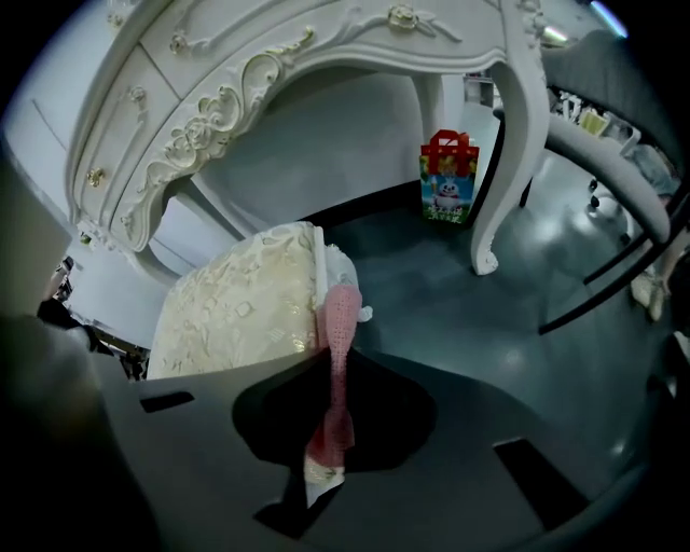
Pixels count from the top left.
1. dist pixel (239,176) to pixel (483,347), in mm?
It's about 1025 millimetres.
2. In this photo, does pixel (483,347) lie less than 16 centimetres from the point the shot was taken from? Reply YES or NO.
NO
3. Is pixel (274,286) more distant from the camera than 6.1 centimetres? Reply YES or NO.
YES
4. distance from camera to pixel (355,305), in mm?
About 109 millimetres from the camera.
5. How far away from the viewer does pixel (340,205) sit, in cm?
It's about 70.7 centimetres away.
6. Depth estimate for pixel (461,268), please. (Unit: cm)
About 47.6 centimetres from the camera.
